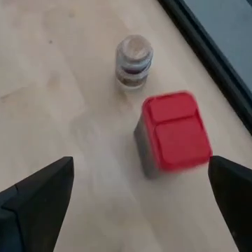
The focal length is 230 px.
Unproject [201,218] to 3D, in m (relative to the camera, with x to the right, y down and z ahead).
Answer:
(0.080, 0.098, 0.242)

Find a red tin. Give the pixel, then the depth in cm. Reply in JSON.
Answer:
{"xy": [173, 136], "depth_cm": 18.5}

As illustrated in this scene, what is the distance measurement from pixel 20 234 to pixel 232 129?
0.883ft

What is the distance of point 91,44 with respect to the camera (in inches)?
11.96

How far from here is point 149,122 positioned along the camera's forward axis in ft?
0.628

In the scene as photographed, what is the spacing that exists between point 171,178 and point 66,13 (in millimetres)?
265

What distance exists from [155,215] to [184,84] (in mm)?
163

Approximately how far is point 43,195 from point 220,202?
7.0 cm

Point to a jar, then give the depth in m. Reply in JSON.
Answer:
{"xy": [135, 59], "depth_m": 0.232}

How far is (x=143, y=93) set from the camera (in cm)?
28.5

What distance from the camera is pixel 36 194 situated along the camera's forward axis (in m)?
0.069

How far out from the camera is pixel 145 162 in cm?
25.7

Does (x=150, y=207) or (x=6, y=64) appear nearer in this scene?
(x=150, y=207)

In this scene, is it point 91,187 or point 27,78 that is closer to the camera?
point 91,187

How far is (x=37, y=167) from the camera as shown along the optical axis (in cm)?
24.8

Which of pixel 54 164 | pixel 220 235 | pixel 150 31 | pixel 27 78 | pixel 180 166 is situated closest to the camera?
pixel 54 164

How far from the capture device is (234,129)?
0.908 feet

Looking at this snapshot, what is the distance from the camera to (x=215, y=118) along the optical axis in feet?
0.918

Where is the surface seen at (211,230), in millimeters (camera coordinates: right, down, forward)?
(89, 109, 239)
